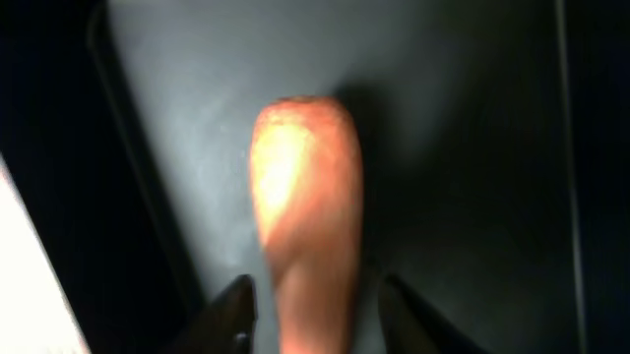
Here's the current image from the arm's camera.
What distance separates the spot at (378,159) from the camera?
Approximately 12.7 cm

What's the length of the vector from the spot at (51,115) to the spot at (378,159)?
Approximately 11.4 cm

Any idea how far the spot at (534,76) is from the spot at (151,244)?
Approximately 16.4 cm

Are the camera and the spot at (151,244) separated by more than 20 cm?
No

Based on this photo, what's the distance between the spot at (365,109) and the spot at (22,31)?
Approximately 11.5 cm

